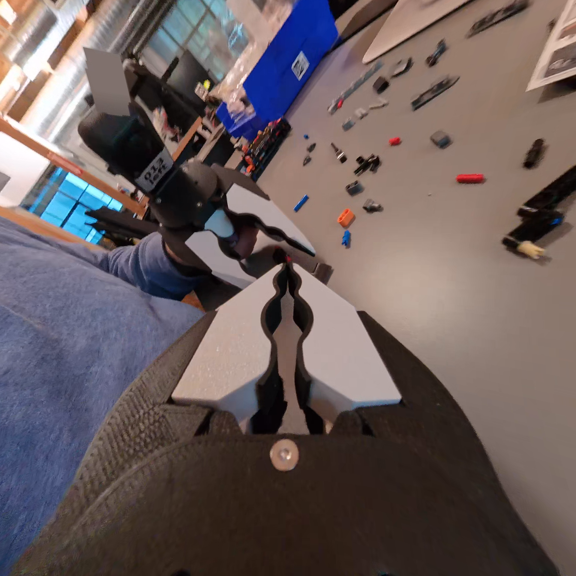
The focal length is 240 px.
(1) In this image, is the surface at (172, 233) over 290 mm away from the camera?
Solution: nope
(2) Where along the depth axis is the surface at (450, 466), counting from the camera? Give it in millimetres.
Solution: 51 mm
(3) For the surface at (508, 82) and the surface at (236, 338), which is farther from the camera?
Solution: the surface at (508, 82)
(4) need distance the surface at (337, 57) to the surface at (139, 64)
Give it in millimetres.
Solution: 1770 mm
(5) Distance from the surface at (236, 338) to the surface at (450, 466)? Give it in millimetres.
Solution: 64 mm
